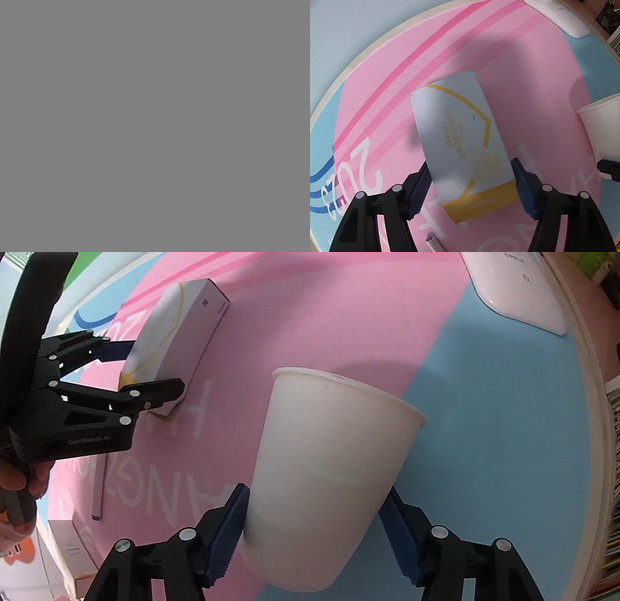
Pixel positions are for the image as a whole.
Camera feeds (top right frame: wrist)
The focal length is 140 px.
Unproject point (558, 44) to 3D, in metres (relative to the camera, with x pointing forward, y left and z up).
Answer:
(0.154, -0.147, 0.131)

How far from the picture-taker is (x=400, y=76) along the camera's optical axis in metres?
0.160

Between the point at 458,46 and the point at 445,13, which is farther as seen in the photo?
the point at 445,13

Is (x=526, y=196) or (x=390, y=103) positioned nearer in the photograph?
(x=526, y=196)

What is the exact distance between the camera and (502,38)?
0.526 feet

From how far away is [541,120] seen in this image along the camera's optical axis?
132mm

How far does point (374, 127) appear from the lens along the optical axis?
148mm

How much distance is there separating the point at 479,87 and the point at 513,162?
0.066 m

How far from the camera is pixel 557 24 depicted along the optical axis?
16.2cm

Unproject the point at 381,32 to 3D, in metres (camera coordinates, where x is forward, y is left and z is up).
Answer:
(0.188, 0.169, 0.186)

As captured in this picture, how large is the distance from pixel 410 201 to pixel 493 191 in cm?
5.7

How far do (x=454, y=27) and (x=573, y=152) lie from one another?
238mm

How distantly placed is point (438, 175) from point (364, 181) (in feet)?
0.408

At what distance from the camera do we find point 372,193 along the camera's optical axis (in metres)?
0.130

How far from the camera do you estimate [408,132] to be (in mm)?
142

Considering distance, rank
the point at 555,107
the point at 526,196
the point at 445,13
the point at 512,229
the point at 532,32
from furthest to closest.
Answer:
the point at 445,13 > the point at 532,32 > the point at 555,107 > the point at 512,229 > the point at 526,196

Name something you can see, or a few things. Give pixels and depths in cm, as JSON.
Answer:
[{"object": "table", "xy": [393, 111], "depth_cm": 14.9}]

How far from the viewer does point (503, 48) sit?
6.16 inches
